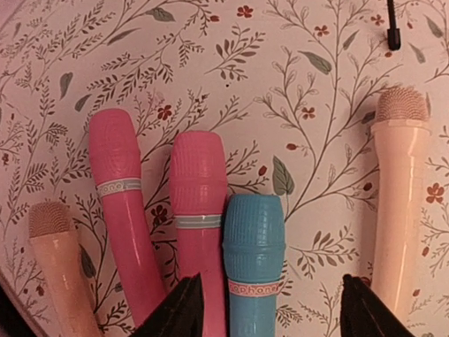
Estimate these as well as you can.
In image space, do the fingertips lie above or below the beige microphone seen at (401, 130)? Below.
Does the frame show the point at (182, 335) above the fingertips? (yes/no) No.
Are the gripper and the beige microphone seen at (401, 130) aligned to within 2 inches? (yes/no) No.
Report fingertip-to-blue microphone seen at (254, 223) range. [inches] Around 3.8 inches.
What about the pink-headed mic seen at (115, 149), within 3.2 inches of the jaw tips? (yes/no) No.
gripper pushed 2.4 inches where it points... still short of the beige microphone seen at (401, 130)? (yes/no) Yes.
